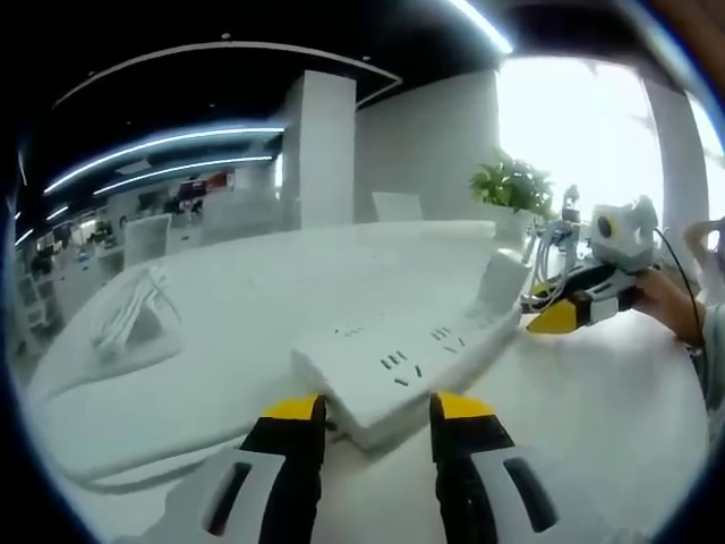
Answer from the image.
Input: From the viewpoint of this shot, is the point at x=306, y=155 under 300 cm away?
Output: Yes.
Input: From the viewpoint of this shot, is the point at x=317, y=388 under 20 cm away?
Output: Yes.
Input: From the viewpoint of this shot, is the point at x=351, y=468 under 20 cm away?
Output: Yes.
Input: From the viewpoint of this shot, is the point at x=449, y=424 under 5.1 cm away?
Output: No.
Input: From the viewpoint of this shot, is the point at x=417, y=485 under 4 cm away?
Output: No.
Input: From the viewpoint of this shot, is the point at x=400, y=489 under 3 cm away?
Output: No.
